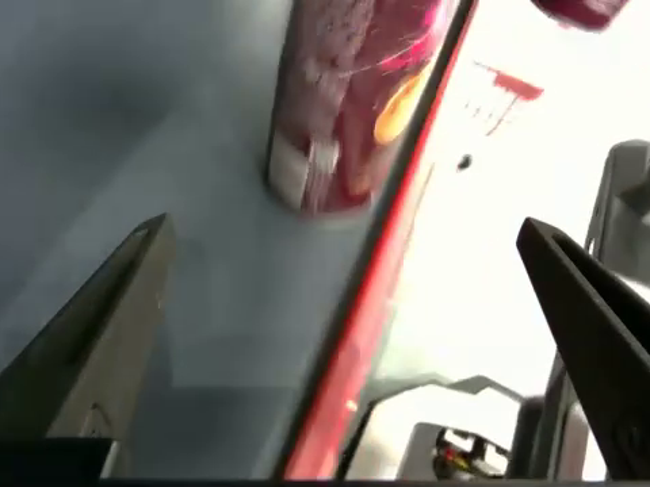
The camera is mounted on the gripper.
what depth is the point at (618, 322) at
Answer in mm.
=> 89
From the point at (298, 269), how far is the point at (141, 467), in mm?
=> 108
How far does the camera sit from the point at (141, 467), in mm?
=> 173
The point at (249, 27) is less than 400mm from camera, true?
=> Yes
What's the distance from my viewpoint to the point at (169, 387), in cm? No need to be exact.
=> 19
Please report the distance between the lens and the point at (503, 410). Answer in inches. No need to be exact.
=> 39
